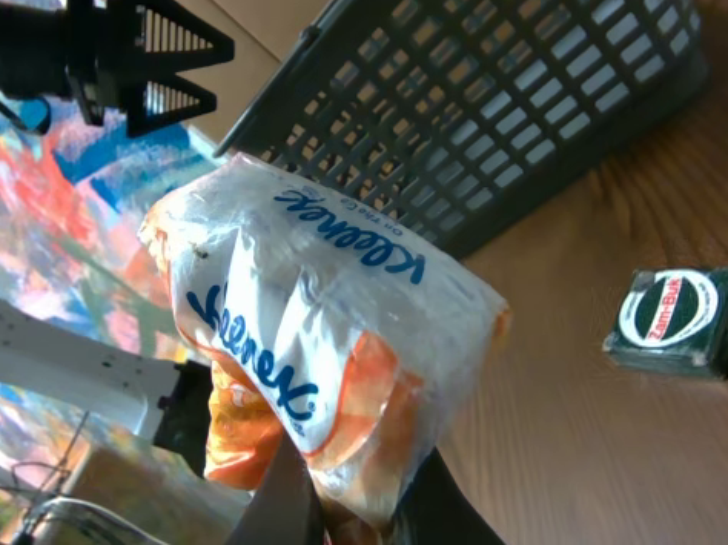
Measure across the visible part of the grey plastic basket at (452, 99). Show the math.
True span ≈ 36.9 cm
Edge pixels: (235, 124), (651, 124)
Apparent span = 651 − 235 = 416 px
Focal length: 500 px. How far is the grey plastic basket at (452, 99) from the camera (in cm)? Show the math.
Depth = focal length × true span ÷ apparent span = 500 × 36.9 ÷ 416 = 44.4 cm
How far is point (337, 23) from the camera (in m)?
0.389
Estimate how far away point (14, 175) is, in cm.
101.7
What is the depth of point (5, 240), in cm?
111.0
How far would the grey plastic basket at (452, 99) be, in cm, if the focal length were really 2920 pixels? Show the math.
Depth = focal length × true span ÷ apparent span = 2920 × 36.9 ÷ 416 = 259.0 cm
